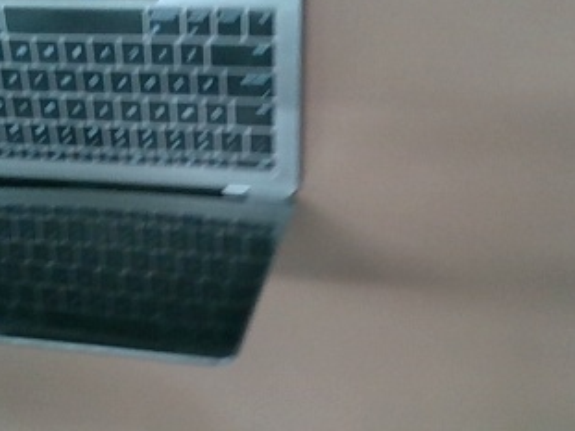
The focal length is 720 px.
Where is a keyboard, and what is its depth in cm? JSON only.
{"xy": [137, 87], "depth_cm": 45.6}
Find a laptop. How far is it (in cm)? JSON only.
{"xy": [73, 6], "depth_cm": 44.0}
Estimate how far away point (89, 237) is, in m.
0.416
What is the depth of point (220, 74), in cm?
44.4
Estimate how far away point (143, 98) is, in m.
0.459
